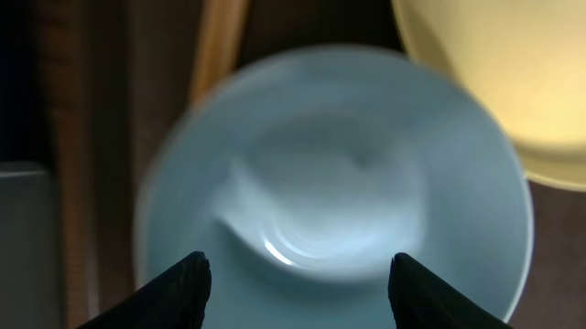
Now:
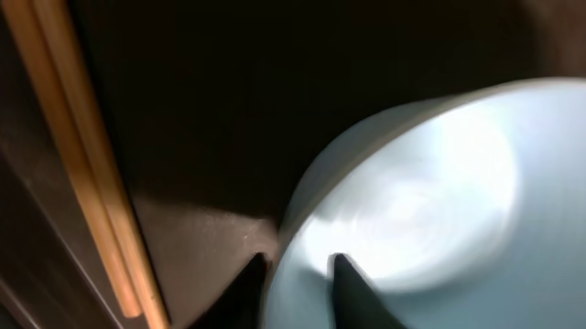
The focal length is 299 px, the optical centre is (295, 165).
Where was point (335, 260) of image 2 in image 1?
on the gripper
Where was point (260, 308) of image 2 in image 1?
on the gripper
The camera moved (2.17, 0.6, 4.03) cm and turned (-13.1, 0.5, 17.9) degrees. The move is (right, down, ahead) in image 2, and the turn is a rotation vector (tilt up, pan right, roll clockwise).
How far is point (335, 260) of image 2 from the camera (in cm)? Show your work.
In image 1: it moves with the camera, so can't triangulate
Depth ≈ 8.6 cm
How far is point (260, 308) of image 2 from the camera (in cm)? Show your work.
In image 1: it moves with the camera, so can't triangulate
Depth ≈ 8.4 cm
